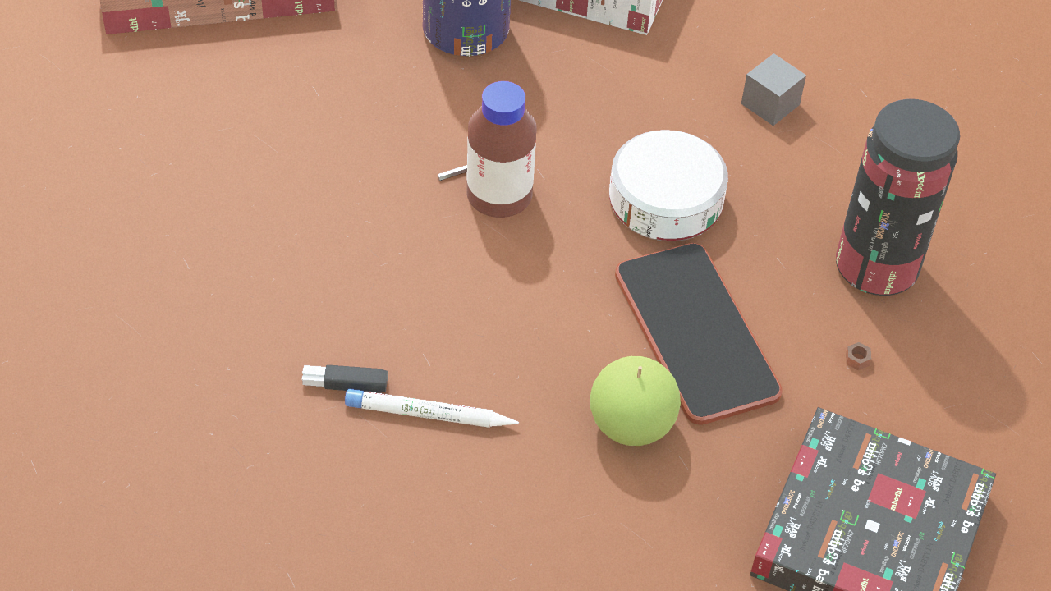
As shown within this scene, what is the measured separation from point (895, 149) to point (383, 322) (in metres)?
0.37

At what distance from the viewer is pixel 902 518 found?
3.918 feet

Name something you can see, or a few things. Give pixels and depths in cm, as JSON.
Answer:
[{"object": "nut", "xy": [861, 351], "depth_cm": 130.4}, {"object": "marker", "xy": [425, 409], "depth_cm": 125.1}]

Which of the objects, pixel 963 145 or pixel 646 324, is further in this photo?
pixel 963 145

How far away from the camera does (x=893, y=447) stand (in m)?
1.23

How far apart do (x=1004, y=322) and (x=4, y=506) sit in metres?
0.70

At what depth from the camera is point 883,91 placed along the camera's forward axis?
1.47 meters

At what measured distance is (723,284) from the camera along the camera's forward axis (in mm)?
1330

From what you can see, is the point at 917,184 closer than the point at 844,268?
Yes

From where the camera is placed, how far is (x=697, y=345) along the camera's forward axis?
1296mm

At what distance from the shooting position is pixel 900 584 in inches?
45.85

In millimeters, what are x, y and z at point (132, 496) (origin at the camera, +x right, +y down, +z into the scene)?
(-255, 130, 1213)

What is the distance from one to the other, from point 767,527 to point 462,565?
195mm

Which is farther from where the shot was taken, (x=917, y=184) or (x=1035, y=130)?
(x=1035, y=130)

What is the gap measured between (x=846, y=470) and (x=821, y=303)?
16.1 cm

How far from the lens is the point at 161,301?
1.31 metres

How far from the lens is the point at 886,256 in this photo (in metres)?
1.30

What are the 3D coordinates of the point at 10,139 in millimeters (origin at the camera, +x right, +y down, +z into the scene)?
(-385, -116, 1399)
